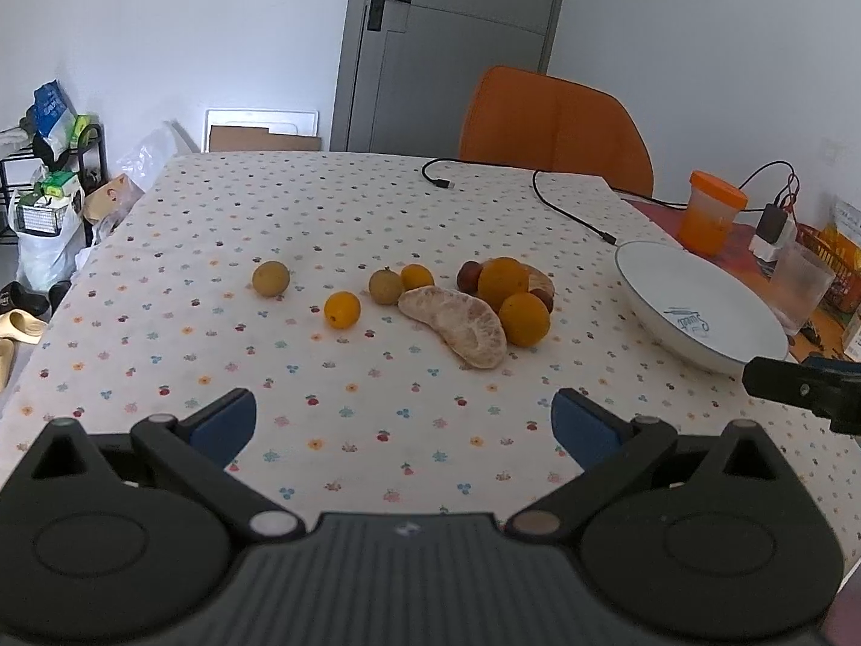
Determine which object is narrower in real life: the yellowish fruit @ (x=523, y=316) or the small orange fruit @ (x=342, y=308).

the small orange fruit

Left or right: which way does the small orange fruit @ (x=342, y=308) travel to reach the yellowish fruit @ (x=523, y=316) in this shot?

right

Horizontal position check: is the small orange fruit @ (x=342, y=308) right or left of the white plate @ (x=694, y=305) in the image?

left

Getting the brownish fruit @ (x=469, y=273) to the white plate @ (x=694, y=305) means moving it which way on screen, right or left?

right

